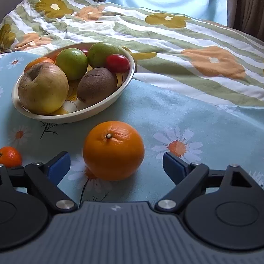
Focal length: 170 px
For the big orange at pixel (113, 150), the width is 2.3 inches.
